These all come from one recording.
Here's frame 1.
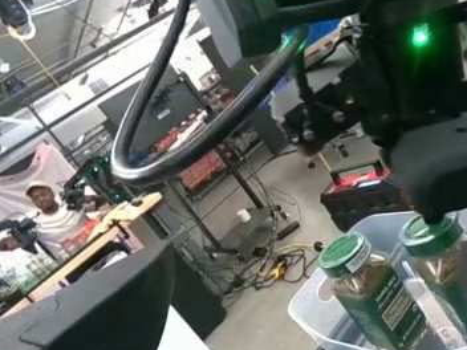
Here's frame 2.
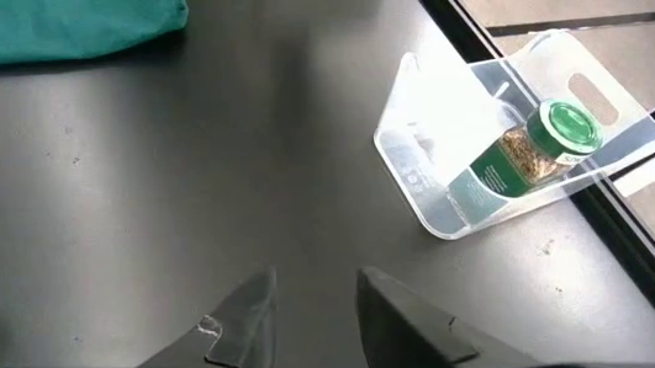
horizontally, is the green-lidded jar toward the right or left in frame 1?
right
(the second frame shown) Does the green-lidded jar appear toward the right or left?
right
